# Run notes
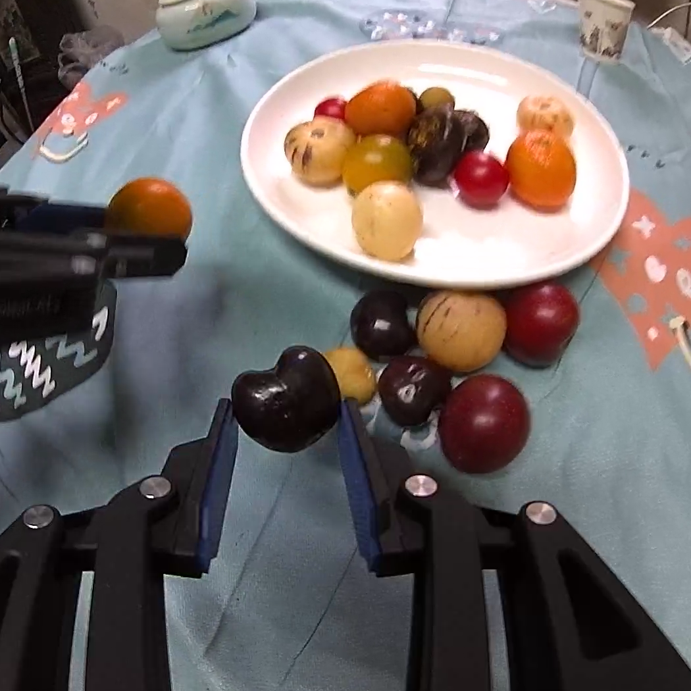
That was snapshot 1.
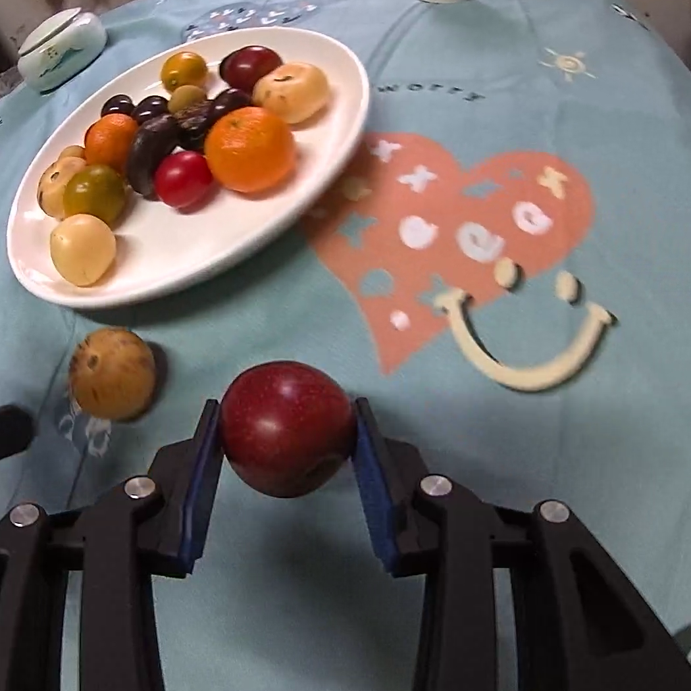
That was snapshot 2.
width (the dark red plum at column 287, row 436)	3.9 cm
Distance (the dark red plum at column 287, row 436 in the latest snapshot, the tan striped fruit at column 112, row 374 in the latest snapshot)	9.3 cm
